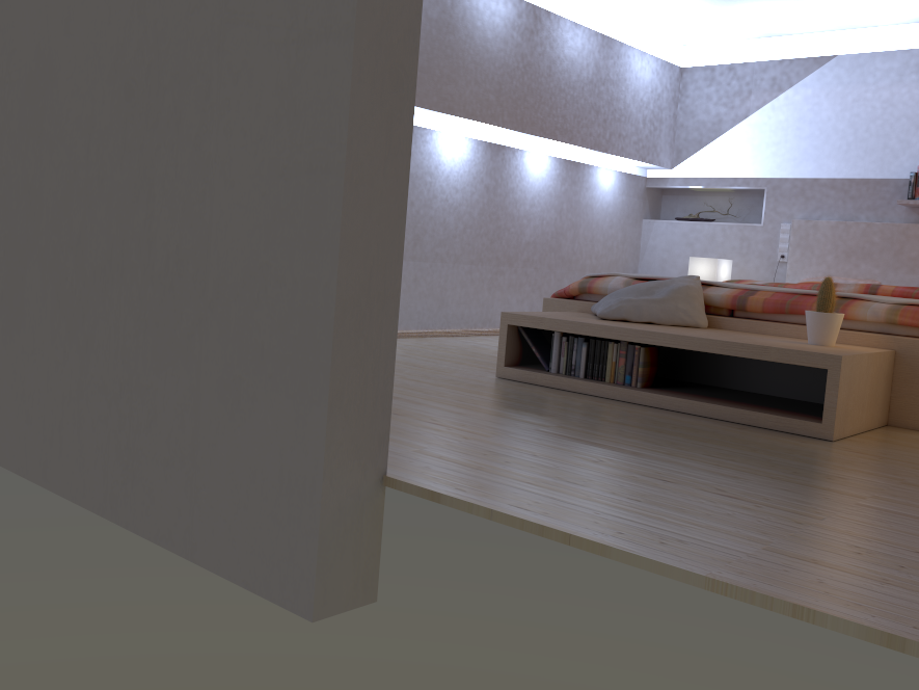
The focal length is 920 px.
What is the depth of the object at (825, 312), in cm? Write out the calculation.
Edges: (831, 277), (810, 344)
Real size ≈ 28.0 cm
Size in the image = √((831 - 810)² + (344 - 277)²) = 70 px
Distance = focal length · real size / size in the image = 920 · 28.0 / 70 = 368.0 cm
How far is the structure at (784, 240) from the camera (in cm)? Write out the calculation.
Edges: (786, 222), (781, 263)
Real size ≈ 30.7 cm
Size in the image = √((786 - 781)² + (263 - 222)²) = 41 px
Distance = focal length · real size / size in the image = 920 · 30.7 / 41 = 688.9 cm
